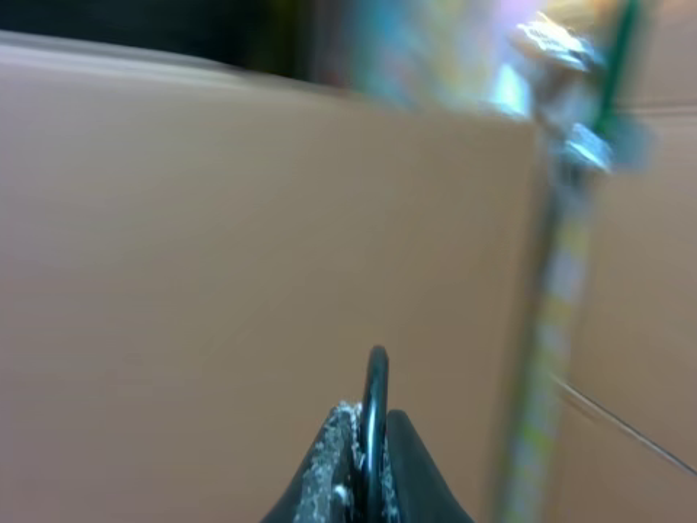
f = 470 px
Of pixel (465, 392) and pixel (28, 112), the lower depth value goes to pixel (28, 112).
Of the two, pixel (693, 406) and pixel (559, 244), the farther is pixel (559, 244).
From the viewpoint of this photo, pixel (472, 268) is 20.0 inches away.
The distance between the lens and pixel (648, 442) is 17.2 inches.
From the viewpoint of this photo, pixel (604, 167) is 19.0 inches away.
The vector from pixel (28, 112) to pixel (472, 268) has a length of 16.7 inches.
